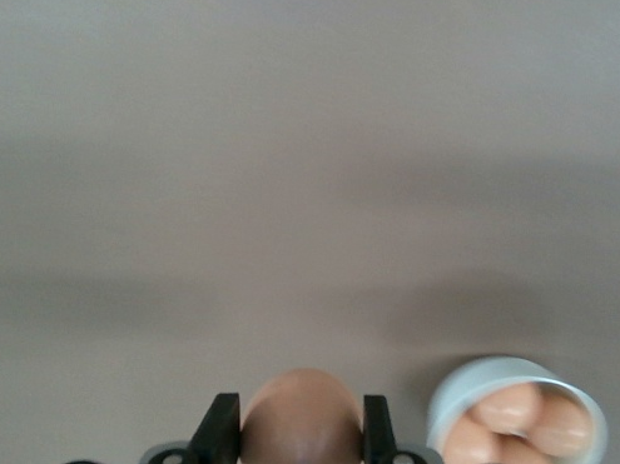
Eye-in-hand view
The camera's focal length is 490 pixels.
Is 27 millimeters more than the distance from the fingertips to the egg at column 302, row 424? Yep.
